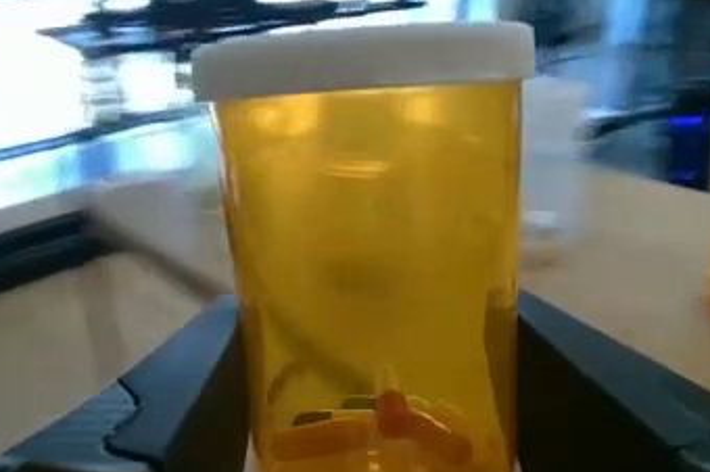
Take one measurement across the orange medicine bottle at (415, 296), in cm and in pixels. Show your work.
True size ≈ 3.8 cm
Opposite edges: (237, 296), (516, 296)
Apparent size = 516 - 237 = 279 px
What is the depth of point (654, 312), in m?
0.217
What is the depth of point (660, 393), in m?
0.070
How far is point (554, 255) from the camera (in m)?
0.255
